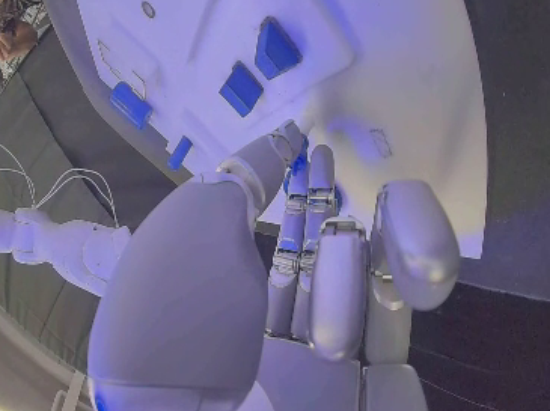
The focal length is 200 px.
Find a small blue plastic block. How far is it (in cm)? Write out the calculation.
Position in the image: (278, 51)
Endpoints: (259, 34), (286, 70)
Size in pixels = sqrt((286 - 259)^2 + (70 - 34)^2) = 45 px
Real size: about 1.9 cm
Depth = focal length * real size / size in pixels = 200 * 1.9 / 45 = 8.4 cm
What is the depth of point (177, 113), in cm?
23.6
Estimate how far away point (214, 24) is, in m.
0.103
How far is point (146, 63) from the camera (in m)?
0.166
